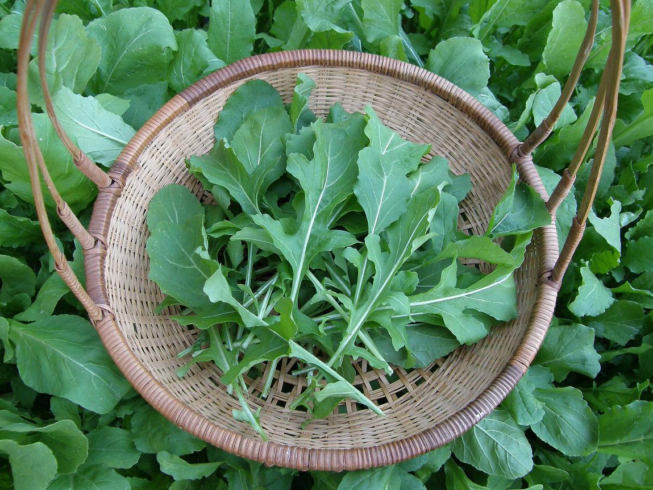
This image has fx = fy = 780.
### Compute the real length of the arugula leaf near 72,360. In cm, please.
8.9 cm

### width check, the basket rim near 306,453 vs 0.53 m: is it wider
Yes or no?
no

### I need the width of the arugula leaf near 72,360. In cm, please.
5.3 cm

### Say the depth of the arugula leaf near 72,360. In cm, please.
52.6 cm

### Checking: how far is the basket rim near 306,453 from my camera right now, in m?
0.469 m

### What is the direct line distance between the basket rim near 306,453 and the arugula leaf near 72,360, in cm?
17.7 cm

